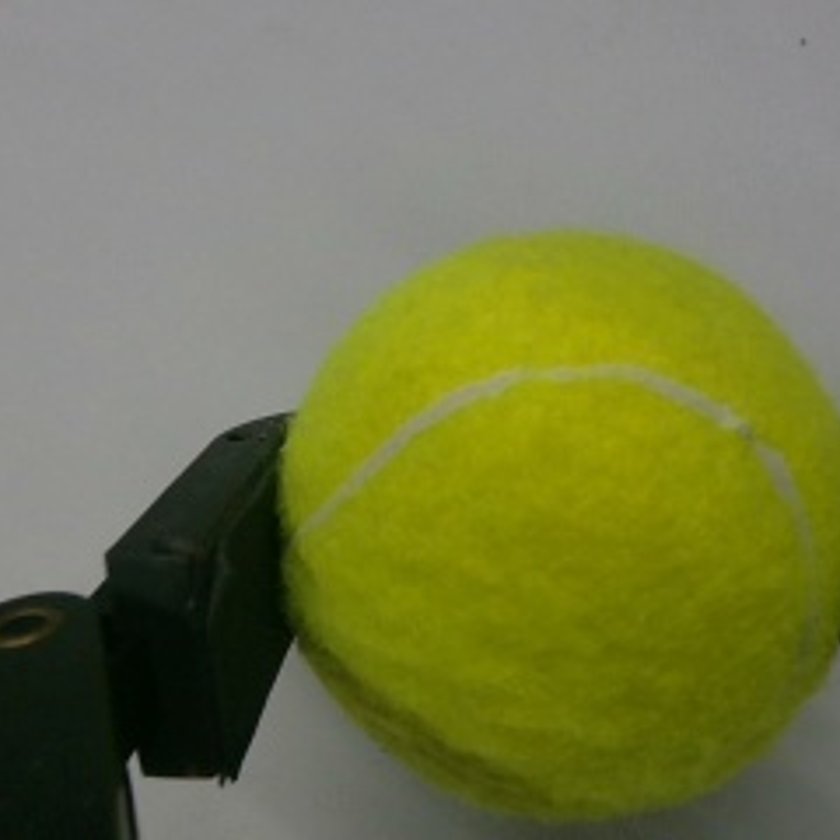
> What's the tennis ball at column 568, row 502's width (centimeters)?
About 4.8 cm.
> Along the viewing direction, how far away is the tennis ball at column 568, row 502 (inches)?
Maybe 2.0 in.
